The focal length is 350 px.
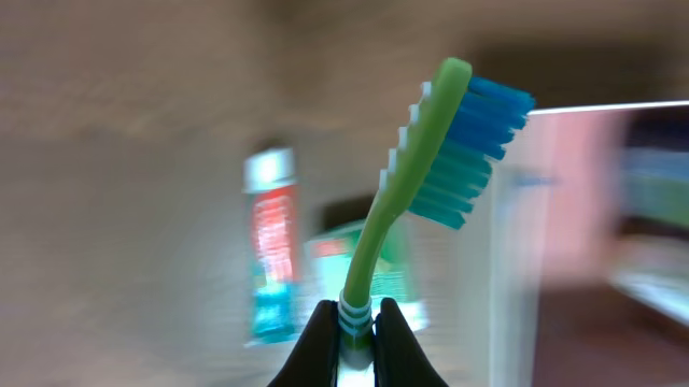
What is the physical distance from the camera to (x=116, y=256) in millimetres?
246

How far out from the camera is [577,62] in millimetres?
271

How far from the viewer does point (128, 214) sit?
242 millimetres

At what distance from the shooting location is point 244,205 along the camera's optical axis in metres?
0.253

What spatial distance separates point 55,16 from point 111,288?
182 millimetres

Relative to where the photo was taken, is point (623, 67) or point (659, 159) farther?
point (623, 67)

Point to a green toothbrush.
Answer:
[415,161]

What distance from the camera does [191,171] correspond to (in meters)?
0.243

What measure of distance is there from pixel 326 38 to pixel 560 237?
0.820ft

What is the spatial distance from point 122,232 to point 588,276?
0.380 meters

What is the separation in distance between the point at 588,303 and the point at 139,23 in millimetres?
419

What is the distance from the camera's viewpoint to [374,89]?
0.826ft

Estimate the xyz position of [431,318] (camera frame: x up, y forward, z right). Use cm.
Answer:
(-10.4, 29.2, 7.1)

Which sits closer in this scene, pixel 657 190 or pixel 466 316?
pixel 657 190

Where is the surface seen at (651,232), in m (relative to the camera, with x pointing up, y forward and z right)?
(-0.029, 0.262, 0.231)

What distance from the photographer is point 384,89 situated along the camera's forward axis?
0.253 meters

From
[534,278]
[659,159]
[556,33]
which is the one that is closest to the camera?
[659,159]

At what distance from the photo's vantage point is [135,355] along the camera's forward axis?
10.26 inches
